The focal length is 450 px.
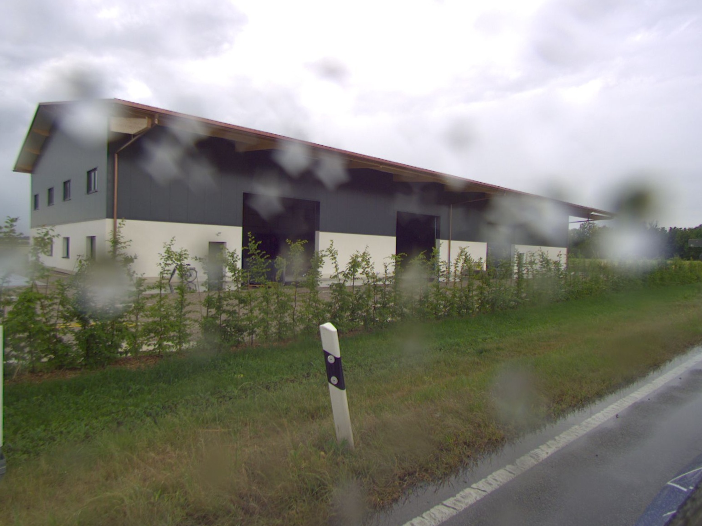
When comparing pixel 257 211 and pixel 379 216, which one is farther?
pixel 257 211

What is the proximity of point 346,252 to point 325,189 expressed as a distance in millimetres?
4563

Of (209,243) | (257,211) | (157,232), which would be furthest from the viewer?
(257,211)

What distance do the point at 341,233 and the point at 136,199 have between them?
1415cm

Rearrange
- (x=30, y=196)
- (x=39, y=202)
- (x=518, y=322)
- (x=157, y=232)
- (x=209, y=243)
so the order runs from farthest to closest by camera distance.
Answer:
1. (x=30, y=196)
2. (x=39, y=202)
3. (x=209, y=243)
4. (x=157, y=232)
5. (x=518, y=322)

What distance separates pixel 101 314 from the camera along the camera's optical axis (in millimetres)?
6083

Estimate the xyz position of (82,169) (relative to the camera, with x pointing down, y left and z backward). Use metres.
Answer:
(-4.93, 14.71, -23.78)

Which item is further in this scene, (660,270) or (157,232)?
(660,270)

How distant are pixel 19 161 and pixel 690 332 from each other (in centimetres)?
4361

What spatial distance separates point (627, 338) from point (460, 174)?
26100mm

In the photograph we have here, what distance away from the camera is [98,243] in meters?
21.6

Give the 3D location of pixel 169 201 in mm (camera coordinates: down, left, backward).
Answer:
(-3076, 9448, -22953)

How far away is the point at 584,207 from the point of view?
52.4m

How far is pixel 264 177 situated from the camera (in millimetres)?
27024

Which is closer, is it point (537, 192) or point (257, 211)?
point (537, 192)

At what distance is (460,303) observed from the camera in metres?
12.5

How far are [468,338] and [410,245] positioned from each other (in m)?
62.5

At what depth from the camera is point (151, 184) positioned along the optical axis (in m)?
22.3

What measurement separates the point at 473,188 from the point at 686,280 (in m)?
15.4

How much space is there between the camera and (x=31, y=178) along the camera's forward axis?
35695 millimetres

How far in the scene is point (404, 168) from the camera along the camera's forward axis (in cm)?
2852

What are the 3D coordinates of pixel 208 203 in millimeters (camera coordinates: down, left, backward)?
(-3155, 7917, -24503)

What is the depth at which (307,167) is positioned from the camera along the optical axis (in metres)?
29.4
